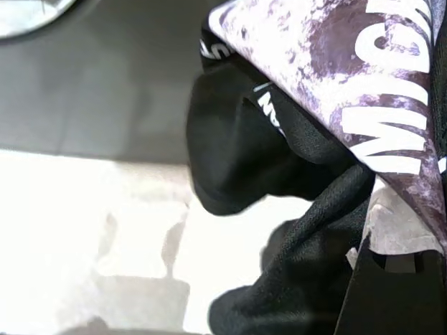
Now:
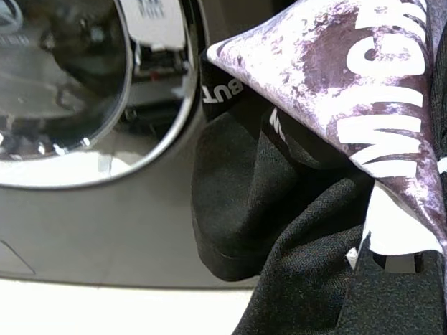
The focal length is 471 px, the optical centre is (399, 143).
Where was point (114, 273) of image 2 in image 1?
[69, 142]
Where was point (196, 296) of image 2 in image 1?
[170, 170]
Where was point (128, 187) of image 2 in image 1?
[53, 43]
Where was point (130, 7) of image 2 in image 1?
out of view
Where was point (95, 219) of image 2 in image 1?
[22, 80]
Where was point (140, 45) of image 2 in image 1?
out of view
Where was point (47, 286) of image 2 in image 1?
out of view
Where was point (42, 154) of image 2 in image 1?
out of view
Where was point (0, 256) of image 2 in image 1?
out of view
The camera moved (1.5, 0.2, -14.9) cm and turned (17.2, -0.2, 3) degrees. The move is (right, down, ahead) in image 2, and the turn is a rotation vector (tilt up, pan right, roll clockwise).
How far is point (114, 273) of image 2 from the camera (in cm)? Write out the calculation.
Same point in image 1: (69, 142)
Lens distortion: small
Corrected for the turn = (69, 142) rotated by (-17.2, 0.2, -3) degrees = (59, 306)
Parallax in x = 59 - 114 = -55 px
Pixels from centre = 59 - 399 = -340 px
Depth = (focal length × move right - pixels from centre × move ahead) / parallax = (471 × 1.5 - (-340) × (-14.9)) / (-55) = (706.5 - 5066) / (-55) = -4359.5 / (-55) = 79.3 cm
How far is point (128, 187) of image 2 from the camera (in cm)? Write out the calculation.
Same point in image 1: (53, 43)
Lens distortion: small
Corrected for the turn = (53, 43) rotated by (-17.2, 0.2, -3) degrees = (59, 204)
Parallax in x = 59 - 128 = -69 px
Pixels from centre = 59 - 399 = -340 px
Depth = (focal length × move right - pixels from centre × move ahead) / parallax = (471 × 1.5 - (-340) × (-14.9)) / (-69) = (706.5 - 5066) / (-69) = -4359.5 / (-69) = 63.2 cm
